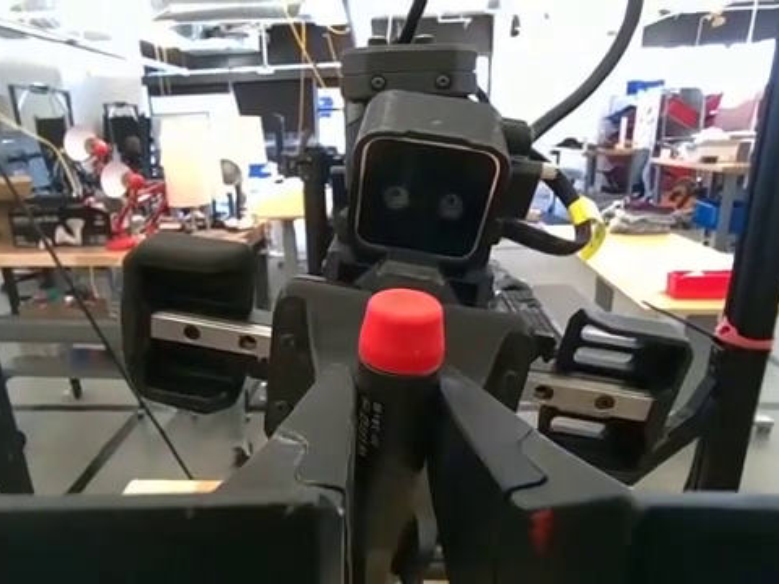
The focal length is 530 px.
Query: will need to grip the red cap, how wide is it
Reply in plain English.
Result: Something like 14 mm.
